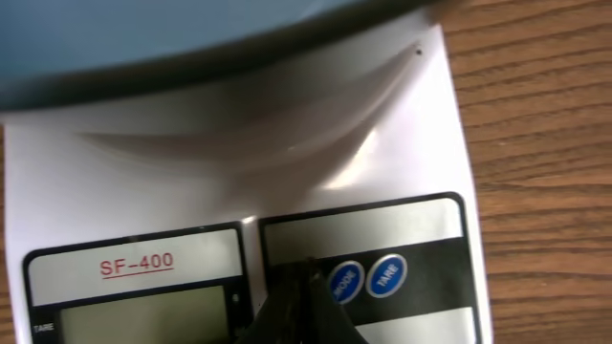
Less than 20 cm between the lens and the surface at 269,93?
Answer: Yes.
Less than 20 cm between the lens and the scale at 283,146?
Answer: Yes.
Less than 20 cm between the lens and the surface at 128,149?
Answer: Yes.
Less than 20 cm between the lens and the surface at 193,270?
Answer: Yes.
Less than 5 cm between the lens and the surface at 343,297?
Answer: No.
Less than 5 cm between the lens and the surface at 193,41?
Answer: No.
